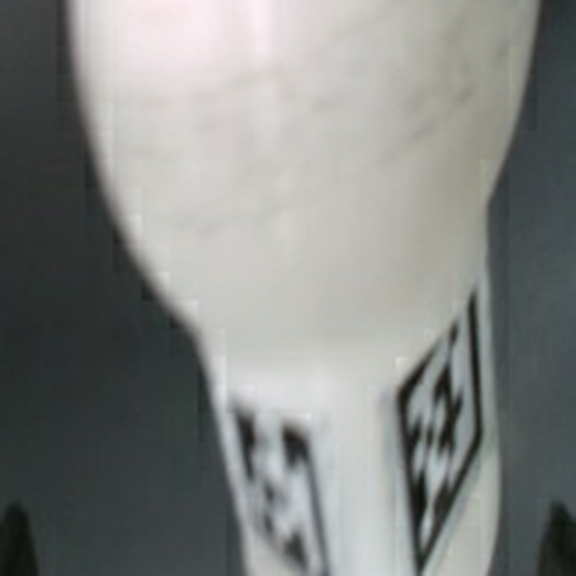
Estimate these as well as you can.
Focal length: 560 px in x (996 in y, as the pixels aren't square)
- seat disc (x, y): Not in this picture
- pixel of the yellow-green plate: Not in frame
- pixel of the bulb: (302, 196)
